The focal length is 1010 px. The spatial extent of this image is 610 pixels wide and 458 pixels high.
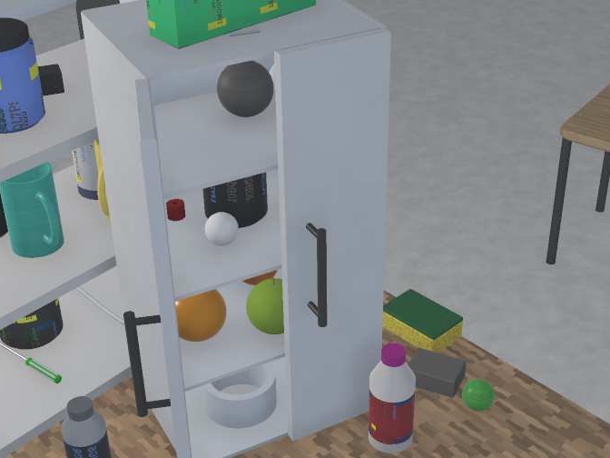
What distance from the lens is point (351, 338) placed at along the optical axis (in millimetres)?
1256

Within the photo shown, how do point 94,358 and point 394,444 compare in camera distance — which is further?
point 94,358

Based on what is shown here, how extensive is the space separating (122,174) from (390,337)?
513 mm

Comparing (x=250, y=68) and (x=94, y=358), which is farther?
(x=94, y=358)

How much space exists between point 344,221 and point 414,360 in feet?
1.03

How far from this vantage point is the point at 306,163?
1092 mm

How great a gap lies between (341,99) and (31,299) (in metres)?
0.46

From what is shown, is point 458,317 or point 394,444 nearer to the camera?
point 394,444

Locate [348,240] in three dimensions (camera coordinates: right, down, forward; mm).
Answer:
(50, 13, 1175)

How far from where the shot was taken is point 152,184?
884 mm

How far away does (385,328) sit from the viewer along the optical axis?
1.49 meters

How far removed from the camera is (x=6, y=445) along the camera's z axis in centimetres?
128.1

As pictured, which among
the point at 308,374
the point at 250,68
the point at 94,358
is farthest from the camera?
the point at 94,358

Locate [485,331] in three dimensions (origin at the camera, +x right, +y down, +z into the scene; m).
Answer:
(0.506, 0.287, 2.823)

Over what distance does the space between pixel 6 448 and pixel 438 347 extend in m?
0.60

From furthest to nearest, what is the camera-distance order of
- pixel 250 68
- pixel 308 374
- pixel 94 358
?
pixel 94 358 > pixel 308 374 > pixel 250 68

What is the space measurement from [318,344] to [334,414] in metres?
0.13

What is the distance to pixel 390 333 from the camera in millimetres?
1481

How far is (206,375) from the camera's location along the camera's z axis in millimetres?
1202

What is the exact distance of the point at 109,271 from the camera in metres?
1.60

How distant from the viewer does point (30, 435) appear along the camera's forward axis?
4.285 ft

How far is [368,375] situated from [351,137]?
1.158 ft

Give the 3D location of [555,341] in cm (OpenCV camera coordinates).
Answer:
(69.5, 31.1, 278.0)
